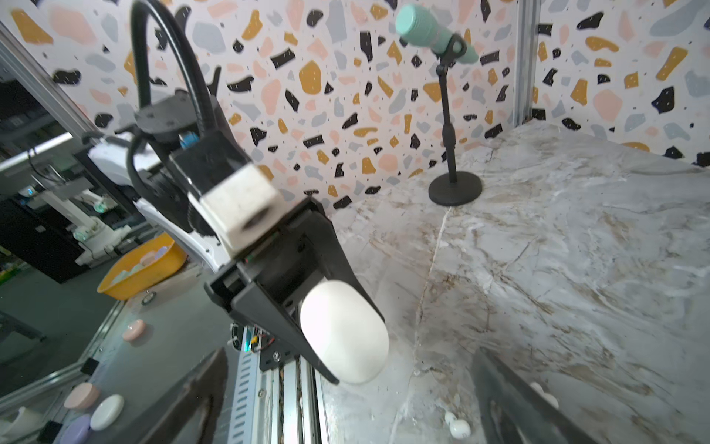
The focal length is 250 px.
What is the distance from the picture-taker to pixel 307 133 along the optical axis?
65.2 centimetres

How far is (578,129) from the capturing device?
23.98 inches

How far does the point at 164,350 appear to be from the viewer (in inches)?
20.68

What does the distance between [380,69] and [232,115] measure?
37.6cm

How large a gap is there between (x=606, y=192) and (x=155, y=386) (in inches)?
35.02

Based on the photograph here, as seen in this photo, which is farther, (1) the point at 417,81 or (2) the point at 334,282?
(1) the point at 417,81

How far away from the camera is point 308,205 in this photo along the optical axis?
0.201 metres

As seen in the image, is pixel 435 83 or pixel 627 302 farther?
pixel 435 83

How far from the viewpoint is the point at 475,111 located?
2.340 feet

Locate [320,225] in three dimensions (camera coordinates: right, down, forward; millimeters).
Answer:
(-21, 5, 188)

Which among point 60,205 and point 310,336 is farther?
point 60,205

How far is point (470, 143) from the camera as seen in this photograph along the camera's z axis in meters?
0.763

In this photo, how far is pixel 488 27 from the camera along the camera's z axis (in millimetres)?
613

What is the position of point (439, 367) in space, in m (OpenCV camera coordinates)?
(0.121, 0.186, 0.332)

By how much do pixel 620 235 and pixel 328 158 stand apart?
0.596m

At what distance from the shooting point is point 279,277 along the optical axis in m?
0.186

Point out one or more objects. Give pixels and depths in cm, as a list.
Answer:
- yellow tub (146, 265): 76.0 cm

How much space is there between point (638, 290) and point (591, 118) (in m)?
0.438
